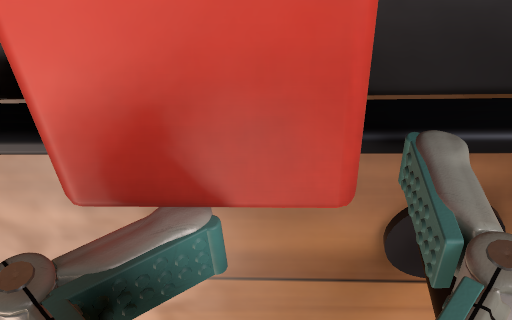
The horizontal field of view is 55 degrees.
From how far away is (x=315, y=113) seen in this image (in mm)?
82

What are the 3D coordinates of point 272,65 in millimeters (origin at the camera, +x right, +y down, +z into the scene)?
(3, -15, 76)

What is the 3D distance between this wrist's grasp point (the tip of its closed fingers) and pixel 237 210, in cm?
6.9

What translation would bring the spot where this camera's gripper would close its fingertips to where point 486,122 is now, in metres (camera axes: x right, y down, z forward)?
(0.054, -0.011, 0.005)

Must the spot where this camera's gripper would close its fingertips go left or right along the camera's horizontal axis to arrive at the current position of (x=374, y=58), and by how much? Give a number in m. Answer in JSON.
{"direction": "right", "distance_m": 0.026}

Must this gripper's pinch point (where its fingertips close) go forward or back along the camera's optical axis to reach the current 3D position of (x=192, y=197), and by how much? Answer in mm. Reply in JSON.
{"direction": "back", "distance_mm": 24}

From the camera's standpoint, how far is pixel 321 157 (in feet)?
0.288

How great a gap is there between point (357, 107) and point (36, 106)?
55mm

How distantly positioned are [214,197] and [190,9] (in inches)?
1.52

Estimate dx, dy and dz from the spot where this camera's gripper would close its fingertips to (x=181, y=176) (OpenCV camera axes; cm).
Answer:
(-2.0, 0.1, -2.7)

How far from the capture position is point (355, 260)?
20.1cm

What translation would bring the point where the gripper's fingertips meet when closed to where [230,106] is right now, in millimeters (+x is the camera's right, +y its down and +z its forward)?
(-10, -11, -38)

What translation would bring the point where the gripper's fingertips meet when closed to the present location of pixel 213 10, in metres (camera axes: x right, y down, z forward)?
(-0.012, -0.023, -0.049)

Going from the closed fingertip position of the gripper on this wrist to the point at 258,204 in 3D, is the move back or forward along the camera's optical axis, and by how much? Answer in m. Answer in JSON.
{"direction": "back", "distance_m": 0.023}

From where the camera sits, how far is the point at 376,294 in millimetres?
215

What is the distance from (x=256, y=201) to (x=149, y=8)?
0.042 meters

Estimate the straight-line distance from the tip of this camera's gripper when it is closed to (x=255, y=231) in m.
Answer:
0.077

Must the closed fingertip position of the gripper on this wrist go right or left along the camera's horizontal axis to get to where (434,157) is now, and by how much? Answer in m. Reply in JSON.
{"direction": "right", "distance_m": 0.033}

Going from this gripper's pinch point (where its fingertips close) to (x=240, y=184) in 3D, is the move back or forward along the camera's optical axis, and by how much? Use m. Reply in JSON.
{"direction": "back", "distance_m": 0.027}

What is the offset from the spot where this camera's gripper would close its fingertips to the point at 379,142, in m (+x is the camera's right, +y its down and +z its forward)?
(0.026, -0.006, 0.005)
